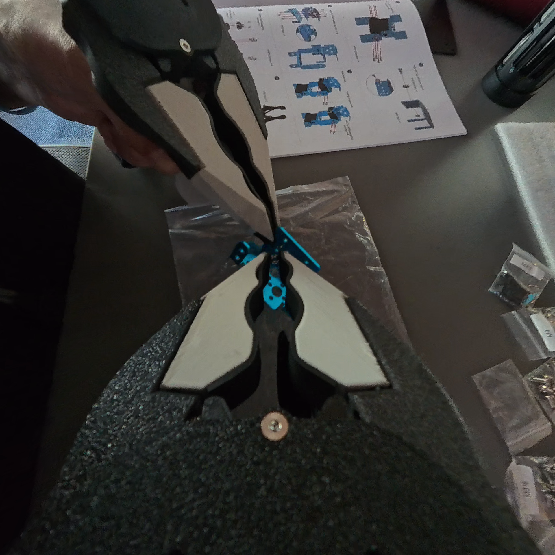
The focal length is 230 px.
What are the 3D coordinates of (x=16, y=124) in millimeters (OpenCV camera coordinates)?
(-1241, -729, 1107)

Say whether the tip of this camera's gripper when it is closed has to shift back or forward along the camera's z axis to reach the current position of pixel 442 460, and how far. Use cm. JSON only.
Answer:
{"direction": "back", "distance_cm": 10.3}

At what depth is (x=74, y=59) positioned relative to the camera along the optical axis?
0.408 ft

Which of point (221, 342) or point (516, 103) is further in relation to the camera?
point (516, 103)

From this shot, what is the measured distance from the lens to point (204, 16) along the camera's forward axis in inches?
5.03

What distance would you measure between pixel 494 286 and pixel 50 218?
0.376 meters

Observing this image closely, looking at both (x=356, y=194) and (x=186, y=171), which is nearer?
(x=186, y=171)

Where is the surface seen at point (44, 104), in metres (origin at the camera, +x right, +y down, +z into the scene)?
(-0.156, -0.116, 0.156)

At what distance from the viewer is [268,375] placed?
0.180 metres

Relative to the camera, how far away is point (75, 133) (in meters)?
1.087

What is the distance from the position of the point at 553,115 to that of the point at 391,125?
0.201 meters

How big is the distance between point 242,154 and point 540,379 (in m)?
0.291

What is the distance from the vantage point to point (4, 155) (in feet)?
0.498

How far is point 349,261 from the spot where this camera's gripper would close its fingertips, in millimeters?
87

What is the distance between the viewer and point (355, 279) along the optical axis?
20.5cm

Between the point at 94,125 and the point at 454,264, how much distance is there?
1.017 ft

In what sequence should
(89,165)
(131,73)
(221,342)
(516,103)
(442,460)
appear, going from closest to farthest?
(442,460) → (221,342) → (131,73) → (89,165) → (516,103)

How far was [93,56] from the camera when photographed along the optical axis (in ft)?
0.315

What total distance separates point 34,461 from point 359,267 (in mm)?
276

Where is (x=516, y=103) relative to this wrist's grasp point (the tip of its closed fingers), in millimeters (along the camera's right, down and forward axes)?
(273, -183, 113)

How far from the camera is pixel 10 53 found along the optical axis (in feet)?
0.434

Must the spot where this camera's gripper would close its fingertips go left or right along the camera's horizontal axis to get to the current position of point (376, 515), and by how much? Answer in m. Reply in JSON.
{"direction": "right", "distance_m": 0.018}

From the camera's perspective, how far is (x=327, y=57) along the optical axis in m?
0.267

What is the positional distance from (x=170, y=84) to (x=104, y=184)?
142 mm

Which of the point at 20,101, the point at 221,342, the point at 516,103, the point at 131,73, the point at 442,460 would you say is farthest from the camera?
the point at 516,103

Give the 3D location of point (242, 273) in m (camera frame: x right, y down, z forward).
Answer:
(-0.017, -0.002, 0.112)

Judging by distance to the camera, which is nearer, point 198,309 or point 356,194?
point 198,309
